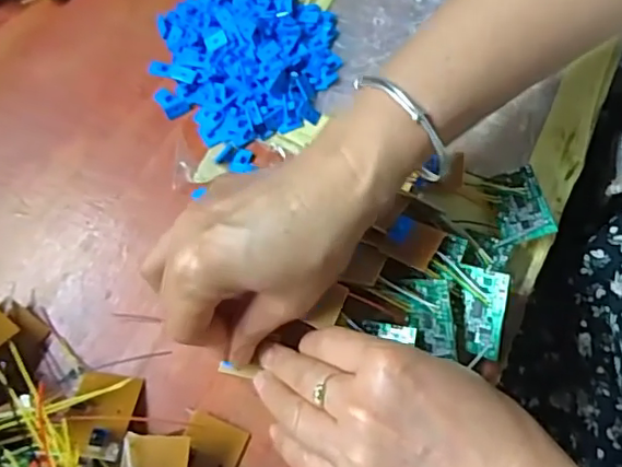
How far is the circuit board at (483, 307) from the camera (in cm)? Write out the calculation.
Edges: (486, 269), (475, 357)
Physical span ≈ 4.6 cm
Span in the image = √((486 − 475)² + (357 − 269)²) = 89 px
Focal length ≈ 620 px
Distance = focal length × physical span ÷ span in the image = 620 × 4.6 ÷ 89 = 32.0 cm
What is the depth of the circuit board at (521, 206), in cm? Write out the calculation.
Edges: (509, 173), (530, 241)
Physical span ≈ 4.0 cm
Span in the image = √((530 − 509)² + (241 − 173)²) = 71 px
Distance = focal length × physical span ÷ span in the image = 620 × 4.0 ÷ 71 = 34.9 cm
